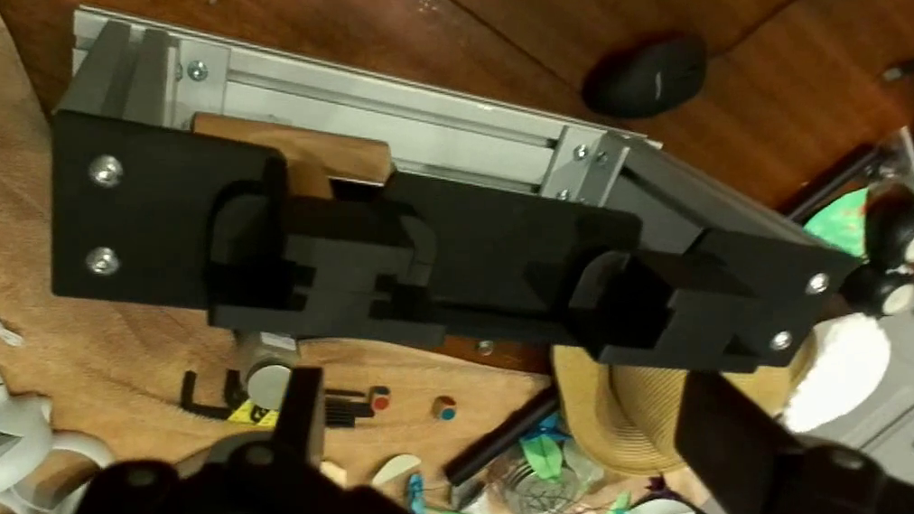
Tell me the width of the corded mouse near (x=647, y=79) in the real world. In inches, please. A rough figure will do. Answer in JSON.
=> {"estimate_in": 2}
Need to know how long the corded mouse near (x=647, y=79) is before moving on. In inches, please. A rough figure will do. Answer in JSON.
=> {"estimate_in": 4}
